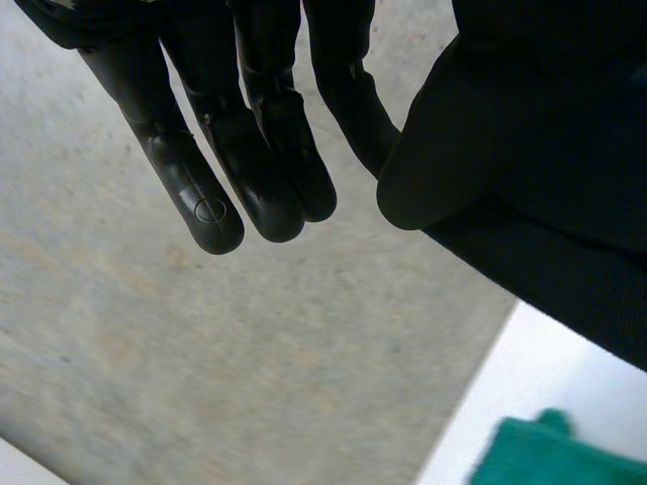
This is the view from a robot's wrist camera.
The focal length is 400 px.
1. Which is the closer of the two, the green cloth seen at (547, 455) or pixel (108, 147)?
The green cloth seen at (547, 455), by the look of it.
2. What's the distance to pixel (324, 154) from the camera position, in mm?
It's 520 millimetres away.
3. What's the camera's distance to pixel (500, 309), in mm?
The depth is 494 millimetres.
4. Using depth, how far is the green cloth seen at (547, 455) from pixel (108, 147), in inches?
Roughly 23.2 inches.
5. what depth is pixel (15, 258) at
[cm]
The camera is 53.6 centimetres from pixel (15, 258).
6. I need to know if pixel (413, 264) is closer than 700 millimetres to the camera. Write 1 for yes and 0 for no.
1
